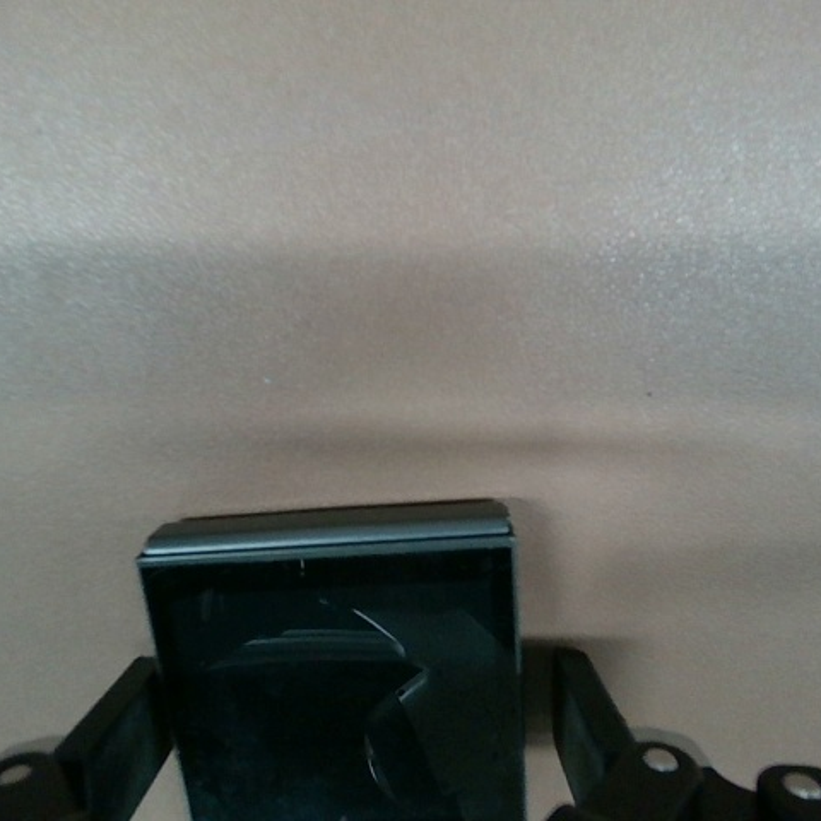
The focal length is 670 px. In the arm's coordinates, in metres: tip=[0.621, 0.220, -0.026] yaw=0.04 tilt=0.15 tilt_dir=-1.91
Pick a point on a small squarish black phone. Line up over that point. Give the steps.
Small squarish black phone: at (334, 676)
Where the gripper would land: (365, 668)
Error right in the picture: about -0.001 m
Error up in the picture: about 0.021 m
Picture right, in the arm's axes = (cos(yaw), sin(yaw)) = (cos(0.04), sin(0.04)) = (0.999, 0.040)
Picture up, in the arm's axes = (-sin(yaw), cos(yaw)) = (-0.040, 0.999)
Move = error right * picture right + error up * picture up = -0.001 * (0.999, 0.040) + 0.021 * (-0.040, 0.999) = (-0.002, 0.021) m
Target = tip + move = (0.621, 0.220) + (-0.002, 0.021) = (0.619, 0.241) m
Length of the move = sqrt((-0.002)^2 + 0.021^2) = 0.021 m
Lined up already (within 0.02 m)? 0.021 >= 0.02, so no
